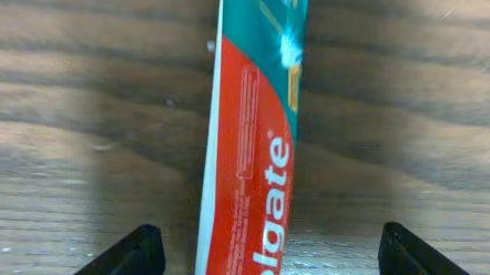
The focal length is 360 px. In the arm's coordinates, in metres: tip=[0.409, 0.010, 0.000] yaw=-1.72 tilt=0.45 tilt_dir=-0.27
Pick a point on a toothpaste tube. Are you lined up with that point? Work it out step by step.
Toothpaste tube: at (257, 68)
Going straight down, the gripper lands at: (258, 242)
Gap right in the image ≈ -0.002 m
Gap up in the image ≈ 0.043 m
Image right, in the arm's axes = (cos(yaw), sin(yaw)) = (cos(-1.72), sin(-1.72)) = (-0.149, -0.989)
Image up, in the arm's axes = (-sin(yaw), cos(yaw)) = (0.989, -0.149)
Move = gap right · image right + gap up · image up = -0.002 · (-0.149, -0.989) + 0.043 · (0.989, -0.149) = (0.043, -0.004) m
Target = tip + move = (0.409, 0.010) + (0.043, -0.004) = (0.452, 0.006) m
Distance to move = √(0.043² + (-0.004)²) = 0.043 m
Lined up (within 0.02 m)? 0.043 ≥ 0.02, so no
